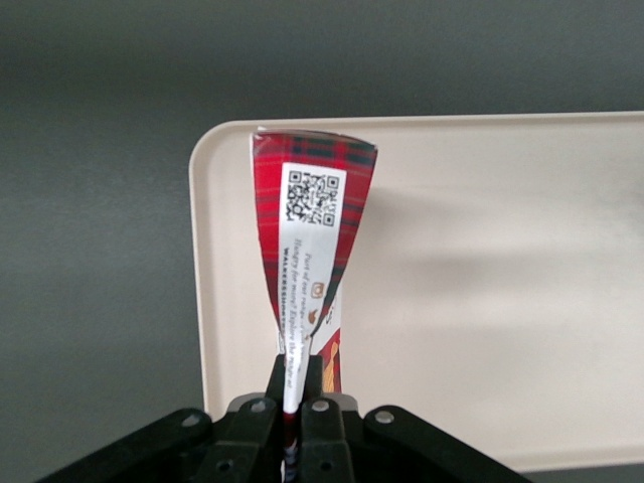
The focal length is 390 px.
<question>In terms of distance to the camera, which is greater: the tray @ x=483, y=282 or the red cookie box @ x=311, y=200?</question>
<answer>the tray</answer>
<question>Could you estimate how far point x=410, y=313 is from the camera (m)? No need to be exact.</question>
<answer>~0.29 meters</answer>
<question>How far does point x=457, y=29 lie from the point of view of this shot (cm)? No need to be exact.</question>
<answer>~28 centimeters</answer>
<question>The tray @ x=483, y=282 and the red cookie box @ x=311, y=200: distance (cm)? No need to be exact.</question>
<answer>~21 centimeters</answer>
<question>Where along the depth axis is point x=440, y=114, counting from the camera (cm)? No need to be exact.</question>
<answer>~28 centimeters</answer>
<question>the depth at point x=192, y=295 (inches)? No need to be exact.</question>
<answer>~11 inches</answer>
